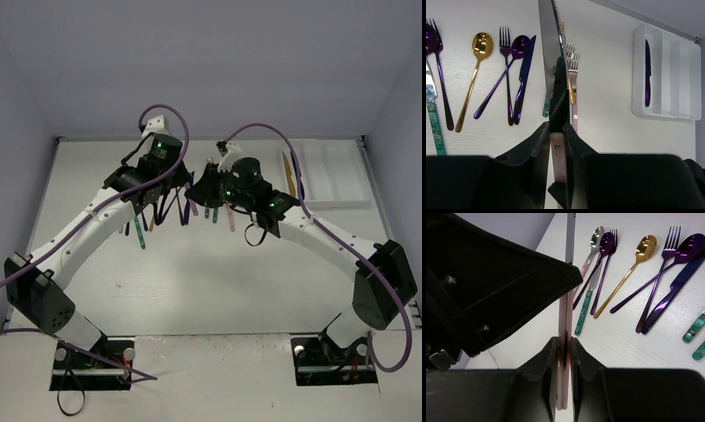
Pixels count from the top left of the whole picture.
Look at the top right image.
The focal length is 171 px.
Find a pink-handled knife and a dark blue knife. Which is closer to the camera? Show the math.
Pink-handled knife: at (549, 39), depth ≈ 12.9 cm
Dark blue knife: at (647, 74), depth ≈ 52.2 cm
Comparison: 12.9 < 52.2
Answer: pink-handled knife
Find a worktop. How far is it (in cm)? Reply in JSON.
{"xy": [609, 143], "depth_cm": 46.3}
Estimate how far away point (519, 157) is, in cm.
7.3
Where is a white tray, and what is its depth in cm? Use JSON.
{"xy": [681, 78], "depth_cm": 58.5}
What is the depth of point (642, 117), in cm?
51.3
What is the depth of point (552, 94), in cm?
13.5
